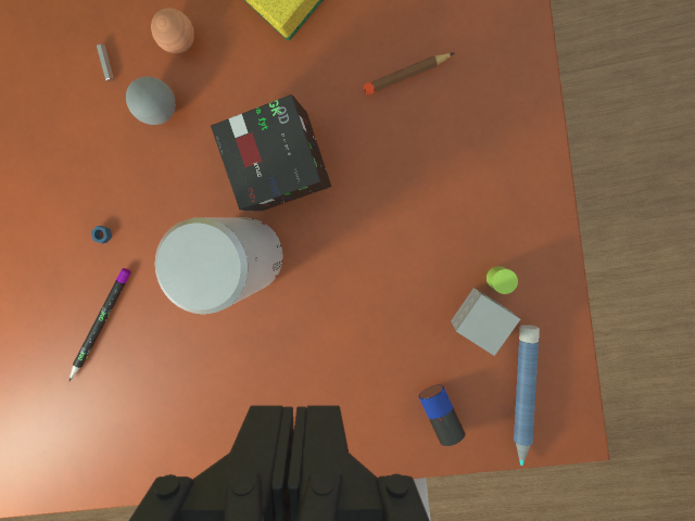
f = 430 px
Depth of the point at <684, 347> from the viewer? Roughly 1.161 metres.
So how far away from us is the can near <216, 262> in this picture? It's roughly 0.322 metres from the lens.
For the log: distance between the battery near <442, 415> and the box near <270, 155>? It comes to 0.279 metres.
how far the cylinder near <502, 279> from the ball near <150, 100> It's about 0.354 metres.
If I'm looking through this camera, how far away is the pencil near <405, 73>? Maybe 0.391 metres.
